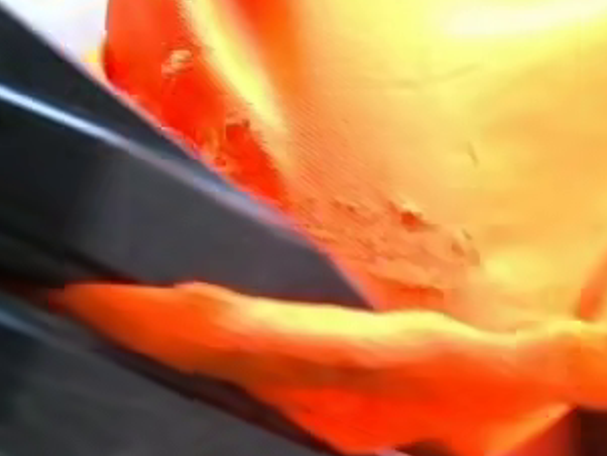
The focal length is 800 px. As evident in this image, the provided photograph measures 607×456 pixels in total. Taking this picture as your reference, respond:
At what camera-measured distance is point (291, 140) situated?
6.8 centimetres

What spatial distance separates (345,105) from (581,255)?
0.024m

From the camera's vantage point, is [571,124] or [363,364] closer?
[363,364]

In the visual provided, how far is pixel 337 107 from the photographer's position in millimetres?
69

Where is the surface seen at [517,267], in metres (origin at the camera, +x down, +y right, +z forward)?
(0.003, 0.018, 0.067)

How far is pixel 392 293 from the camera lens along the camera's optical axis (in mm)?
64

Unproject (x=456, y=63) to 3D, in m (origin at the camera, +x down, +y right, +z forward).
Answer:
(-0.014, 0.013, 0.072)

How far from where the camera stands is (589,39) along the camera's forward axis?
77 millimetres

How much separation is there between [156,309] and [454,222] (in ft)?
0.091

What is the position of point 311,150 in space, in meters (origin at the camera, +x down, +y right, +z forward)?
(-0.006, 0.001, 0.068)

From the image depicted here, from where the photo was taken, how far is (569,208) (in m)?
0.070

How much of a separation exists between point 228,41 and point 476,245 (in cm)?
2.8

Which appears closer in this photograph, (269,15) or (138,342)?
(138,342)

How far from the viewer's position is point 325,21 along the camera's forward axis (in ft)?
0.234

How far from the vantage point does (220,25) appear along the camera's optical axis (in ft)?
0.239

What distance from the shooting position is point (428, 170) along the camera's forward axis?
0.223ft

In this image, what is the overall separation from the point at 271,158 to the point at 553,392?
0.029 metres

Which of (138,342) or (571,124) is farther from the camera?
(571,124)

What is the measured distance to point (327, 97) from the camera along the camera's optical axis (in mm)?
69
